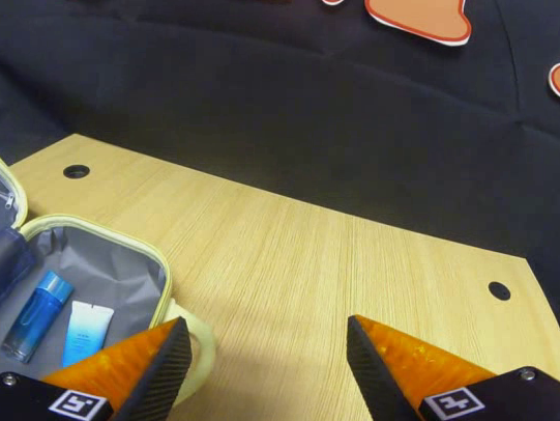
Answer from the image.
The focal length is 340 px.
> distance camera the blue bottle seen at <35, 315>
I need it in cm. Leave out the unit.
26.8
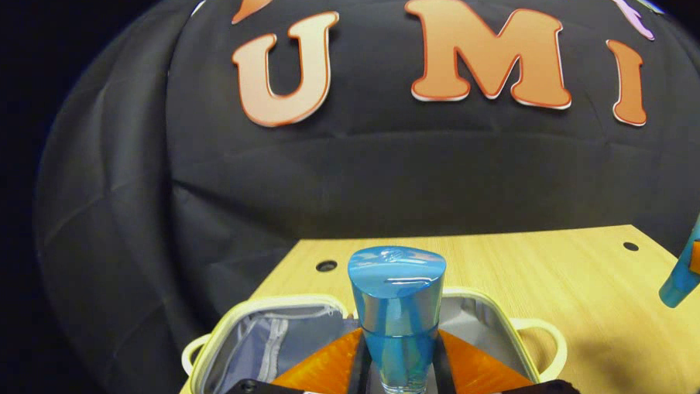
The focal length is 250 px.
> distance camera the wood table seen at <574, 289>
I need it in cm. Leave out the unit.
29.3
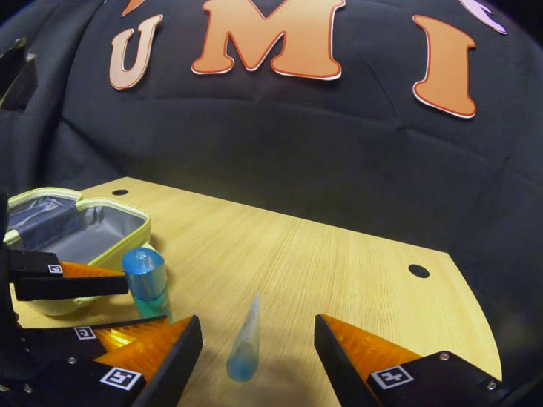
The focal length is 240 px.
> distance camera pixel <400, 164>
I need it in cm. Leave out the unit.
49.2
